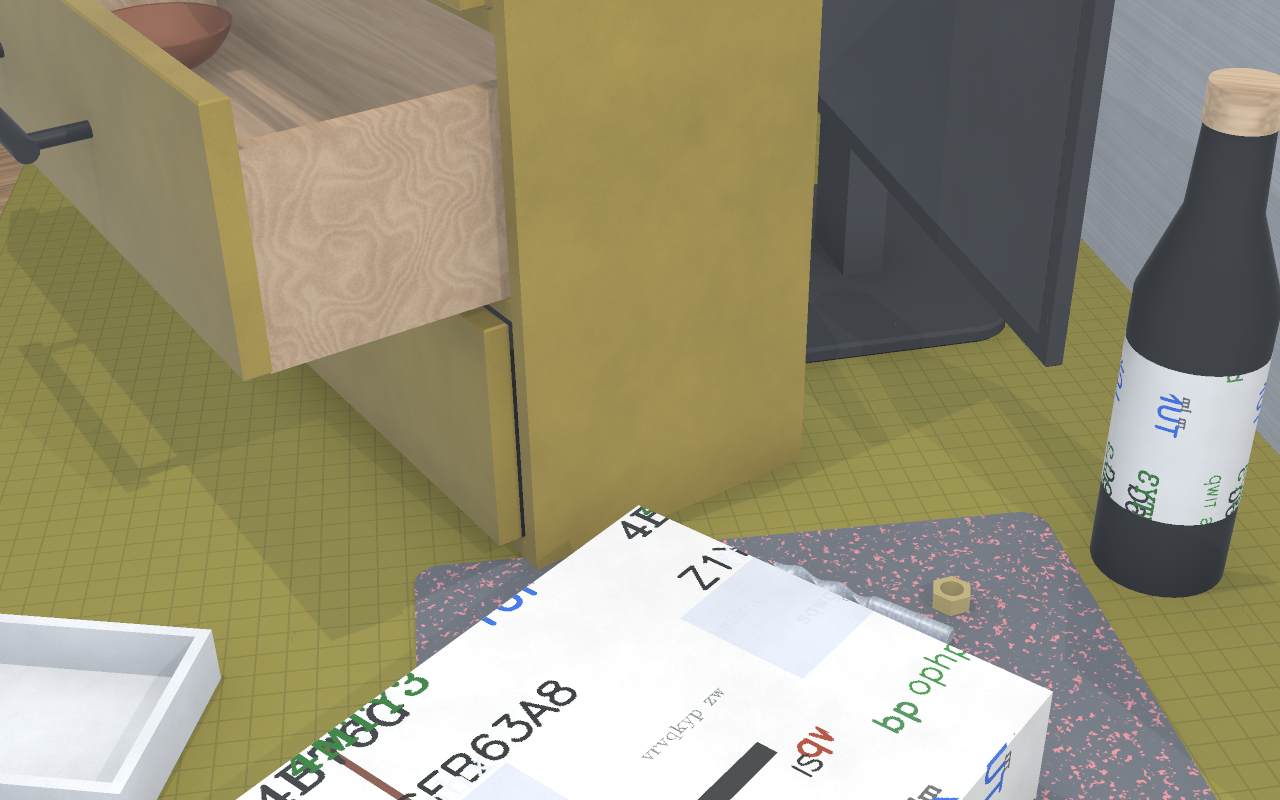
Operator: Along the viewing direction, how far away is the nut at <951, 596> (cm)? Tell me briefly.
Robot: Depth: 69.8cm.
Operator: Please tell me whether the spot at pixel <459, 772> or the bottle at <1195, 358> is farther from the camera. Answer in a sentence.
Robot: The bottle at <1195, 358> is more distant.
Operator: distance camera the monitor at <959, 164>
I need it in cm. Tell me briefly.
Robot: Approximately 74.5cm.
